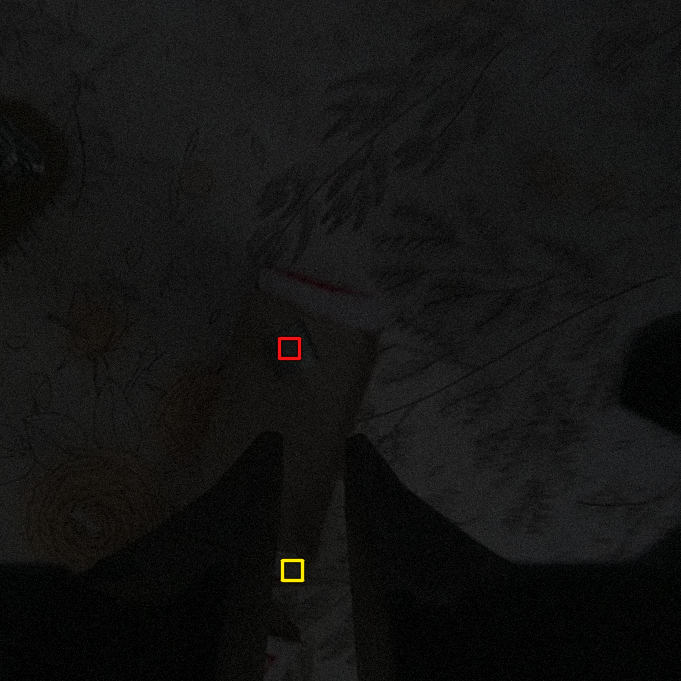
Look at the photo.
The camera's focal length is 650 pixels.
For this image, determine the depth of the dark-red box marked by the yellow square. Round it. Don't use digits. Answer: eighteen centimetres
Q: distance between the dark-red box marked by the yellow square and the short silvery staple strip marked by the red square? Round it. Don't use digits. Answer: six centimetres
